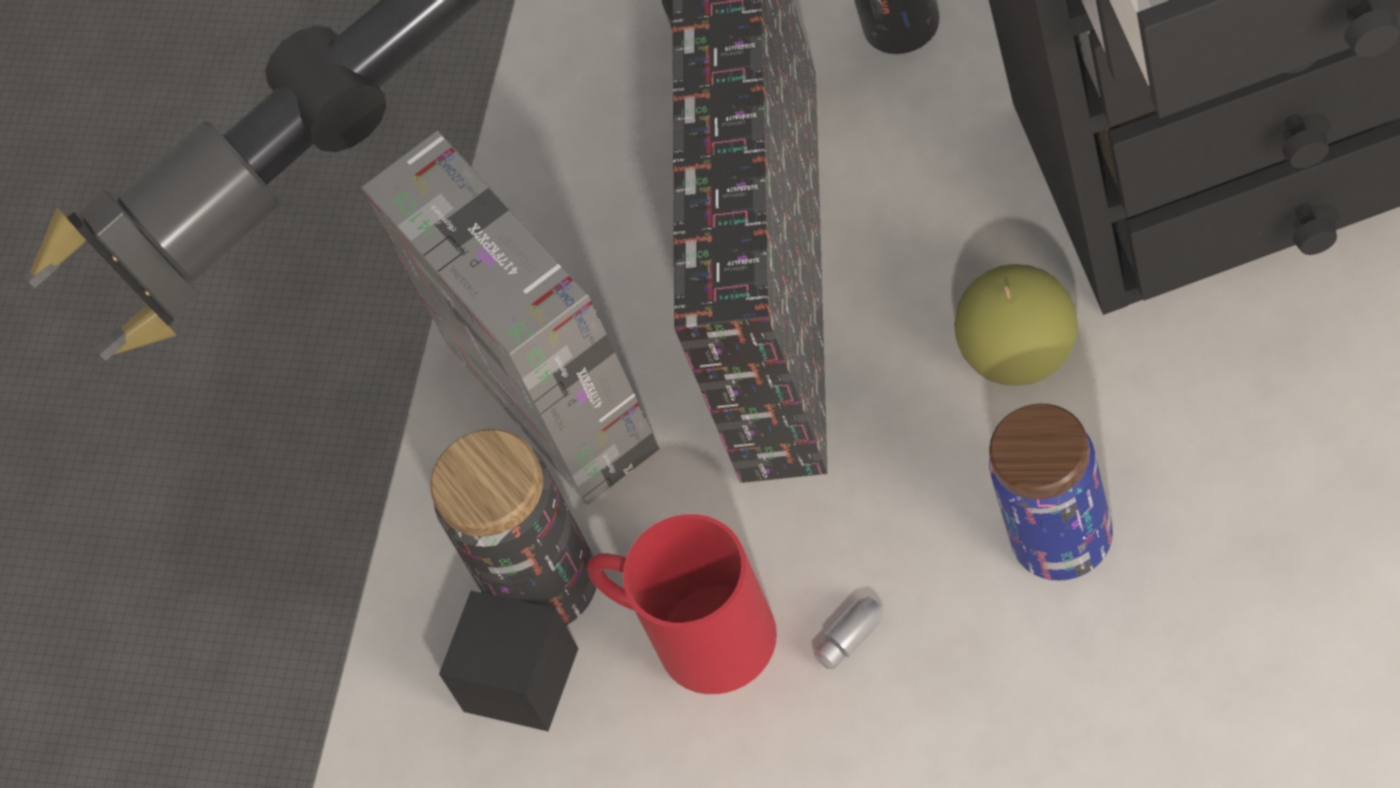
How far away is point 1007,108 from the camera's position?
233.8 centimetres

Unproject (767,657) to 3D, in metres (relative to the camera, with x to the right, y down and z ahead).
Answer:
(0.042, 0.163, 2.172)

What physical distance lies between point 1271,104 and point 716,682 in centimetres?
48.5

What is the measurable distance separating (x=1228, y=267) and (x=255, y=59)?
4.328 ft

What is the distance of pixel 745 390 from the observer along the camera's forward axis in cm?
213.6

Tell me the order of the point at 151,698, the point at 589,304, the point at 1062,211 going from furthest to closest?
the point at 151,698 → the point at 1062,211 → the point at 589,304

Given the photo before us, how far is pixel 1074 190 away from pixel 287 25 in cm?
133.5

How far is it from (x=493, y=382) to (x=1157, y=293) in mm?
426

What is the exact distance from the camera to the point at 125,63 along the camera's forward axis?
331.0 centimetres

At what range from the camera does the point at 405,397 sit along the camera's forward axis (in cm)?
306.6

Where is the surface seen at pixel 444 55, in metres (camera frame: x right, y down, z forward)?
(-0.235, -0.312, 3.237)

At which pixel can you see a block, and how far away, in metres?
[509, 660], 2.149 metres

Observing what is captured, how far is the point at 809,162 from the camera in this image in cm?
230.3

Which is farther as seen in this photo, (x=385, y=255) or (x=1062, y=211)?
(x=385, y=255)

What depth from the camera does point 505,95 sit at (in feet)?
7.966

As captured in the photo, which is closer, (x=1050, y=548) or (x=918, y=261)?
(x=1050, y=548)

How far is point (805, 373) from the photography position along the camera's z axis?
2.183 meters

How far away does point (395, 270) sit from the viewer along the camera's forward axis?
3133mm
